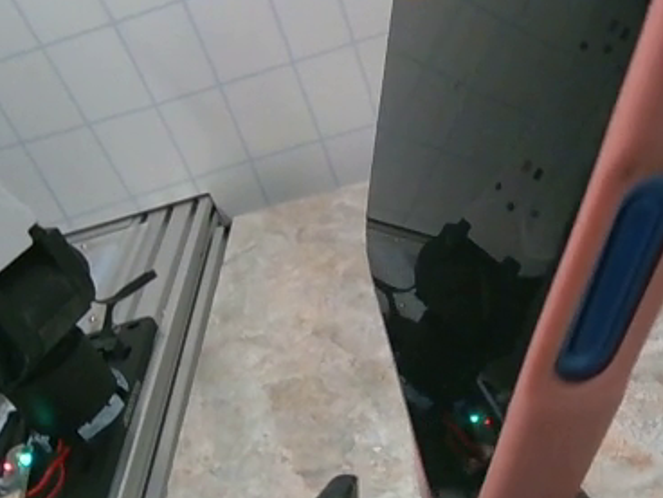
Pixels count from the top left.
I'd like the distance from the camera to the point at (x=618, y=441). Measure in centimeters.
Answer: 36.9 cm
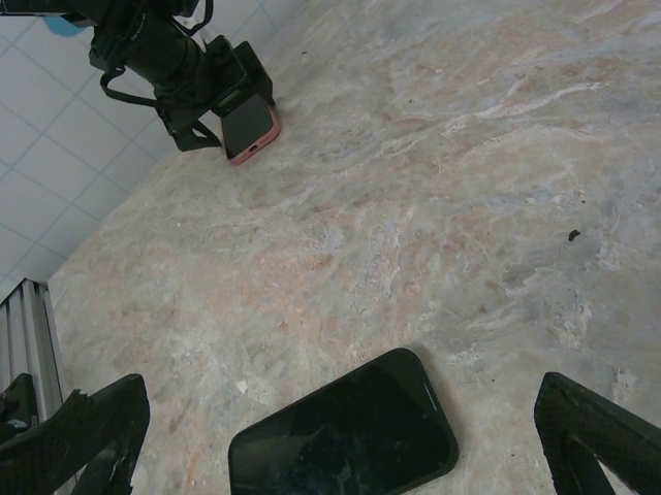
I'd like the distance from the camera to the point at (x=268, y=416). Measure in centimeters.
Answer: 28.8 cm
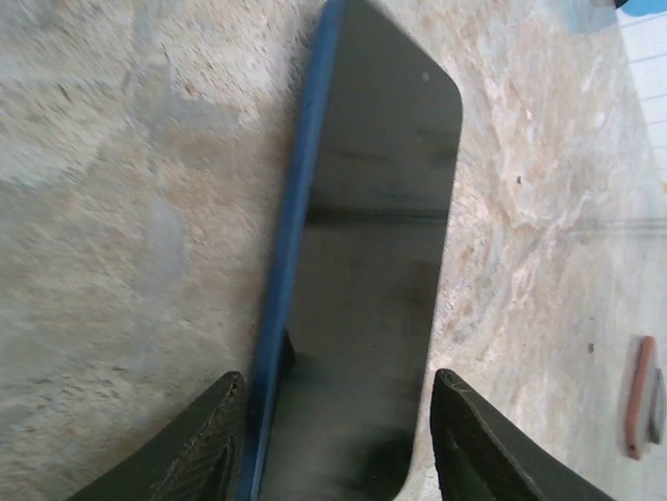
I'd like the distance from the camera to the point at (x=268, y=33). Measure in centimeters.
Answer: 10.3 cm
